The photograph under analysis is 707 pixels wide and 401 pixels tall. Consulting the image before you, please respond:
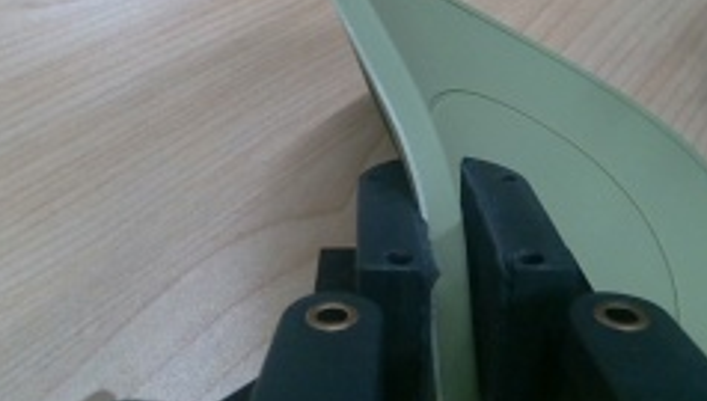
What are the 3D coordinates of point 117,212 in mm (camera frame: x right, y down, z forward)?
(-58, 3, 160)

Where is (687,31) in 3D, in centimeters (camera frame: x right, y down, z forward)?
(13.6, -6.9, 25.5)

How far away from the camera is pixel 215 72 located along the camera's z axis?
7.49 inches

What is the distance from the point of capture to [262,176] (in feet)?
0.572

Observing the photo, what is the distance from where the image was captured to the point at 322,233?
0.555 ft

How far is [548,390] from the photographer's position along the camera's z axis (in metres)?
0.079

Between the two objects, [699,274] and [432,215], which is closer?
[432,215]

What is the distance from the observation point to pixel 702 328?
0.165 m

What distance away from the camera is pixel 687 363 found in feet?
0.205

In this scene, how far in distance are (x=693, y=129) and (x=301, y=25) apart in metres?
0.142

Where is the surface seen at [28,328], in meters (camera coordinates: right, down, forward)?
(-0.070, 0.027, 0.141)

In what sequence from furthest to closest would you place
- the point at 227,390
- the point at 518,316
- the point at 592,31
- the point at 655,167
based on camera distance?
the point at 592,31, the point at 655,167, the point at 227,390, the point at 518,316

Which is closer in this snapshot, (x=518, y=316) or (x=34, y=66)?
(x=518, y=316)

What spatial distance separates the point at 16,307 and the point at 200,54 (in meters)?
0.088

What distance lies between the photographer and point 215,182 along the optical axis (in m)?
0.171

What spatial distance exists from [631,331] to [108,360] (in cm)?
11.2

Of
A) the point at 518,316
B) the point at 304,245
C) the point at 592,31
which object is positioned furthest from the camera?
the point at 592,31

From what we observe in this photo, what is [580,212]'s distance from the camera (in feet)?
0.555

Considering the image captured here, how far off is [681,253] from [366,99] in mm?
100

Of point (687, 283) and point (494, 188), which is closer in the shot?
point (494, 188)

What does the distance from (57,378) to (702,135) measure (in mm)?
213

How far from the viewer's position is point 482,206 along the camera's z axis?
91mm

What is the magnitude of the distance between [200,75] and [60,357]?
8.7 cm
